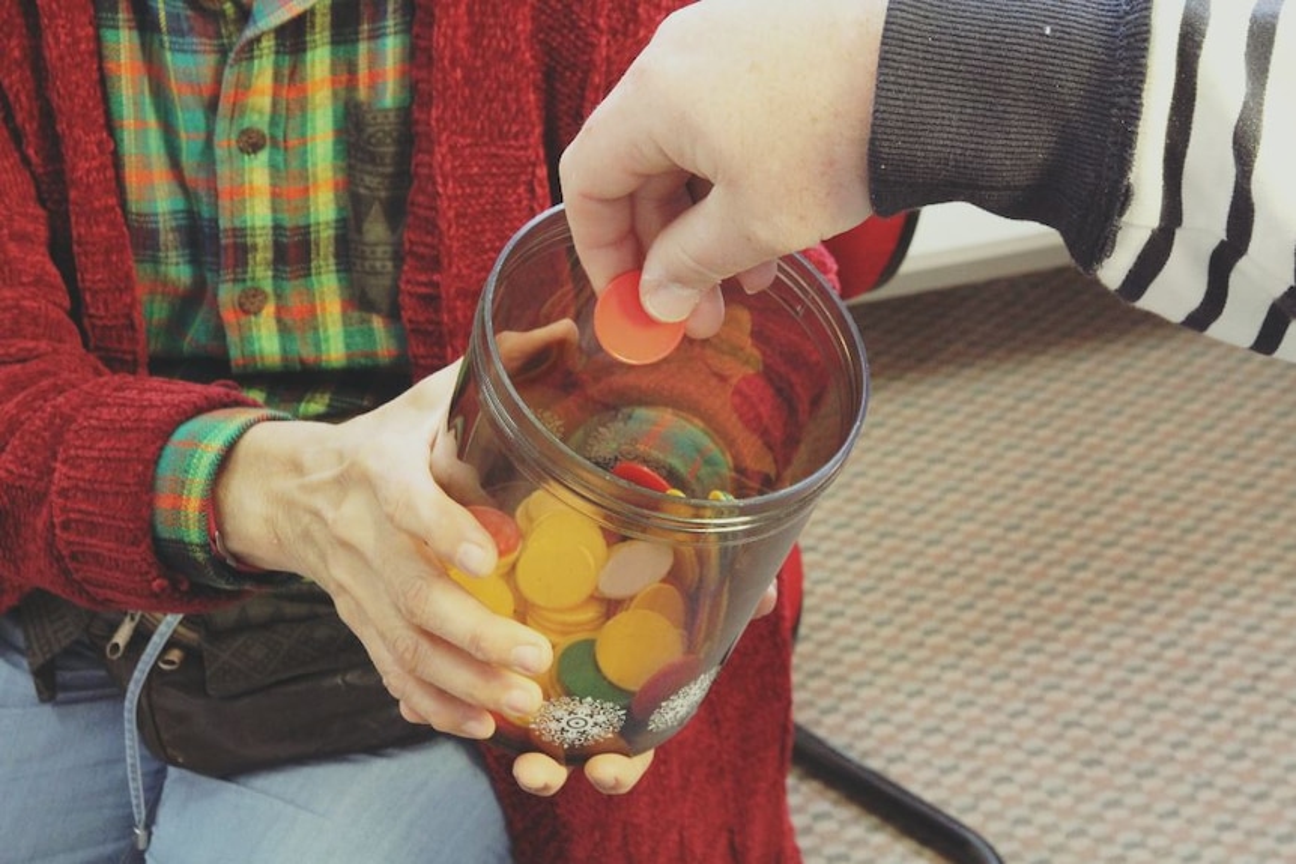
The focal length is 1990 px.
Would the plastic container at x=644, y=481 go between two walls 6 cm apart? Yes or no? no
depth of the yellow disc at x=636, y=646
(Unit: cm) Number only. 71.2
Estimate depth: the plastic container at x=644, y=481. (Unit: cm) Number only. 73.8
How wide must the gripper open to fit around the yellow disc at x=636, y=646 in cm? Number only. 3.2
